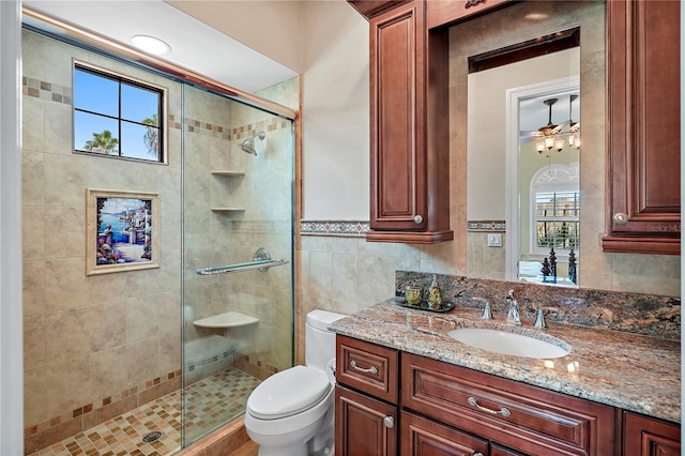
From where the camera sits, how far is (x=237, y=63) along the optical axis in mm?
2207

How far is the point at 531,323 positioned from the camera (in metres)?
1.43

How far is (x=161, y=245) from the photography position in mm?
2473

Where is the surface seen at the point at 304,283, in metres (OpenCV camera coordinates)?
(-0.26, 0.38, 2.34)

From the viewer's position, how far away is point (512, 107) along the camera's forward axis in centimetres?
154

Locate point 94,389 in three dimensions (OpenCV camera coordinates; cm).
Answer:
(-158, 103, 215)

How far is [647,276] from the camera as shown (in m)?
1.27

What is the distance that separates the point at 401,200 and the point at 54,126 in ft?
6.73

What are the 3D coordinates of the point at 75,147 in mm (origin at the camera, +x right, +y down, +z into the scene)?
(-1632, -494, 2057)

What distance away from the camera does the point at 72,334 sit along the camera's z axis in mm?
2053

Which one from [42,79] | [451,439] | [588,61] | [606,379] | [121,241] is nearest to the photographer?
[606,379]

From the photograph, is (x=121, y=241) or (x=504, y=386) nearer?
(x=504, y=386)

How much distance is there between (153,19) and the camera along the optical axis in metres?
1.73

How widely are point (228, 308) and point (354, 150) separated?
4.17 ft

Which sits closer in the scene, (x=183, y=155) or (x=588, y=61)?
(x=588, y=61)

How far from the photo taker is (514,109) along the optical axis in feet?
5.03

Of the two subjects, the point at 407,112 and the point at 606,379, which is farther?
the point at 407,112

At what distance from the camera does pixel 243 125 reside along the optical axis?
2158mm

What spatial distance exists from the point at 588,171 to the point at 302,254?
1.66 metres

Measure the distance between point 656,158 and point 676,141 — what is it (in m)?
0.07

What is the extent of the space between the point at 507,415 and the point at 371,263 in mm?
1079

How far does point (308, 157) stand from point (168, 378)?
1.93 m

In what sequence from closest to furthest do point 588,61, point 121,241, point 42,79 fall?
point 588,61
point 42,79
point 121,241
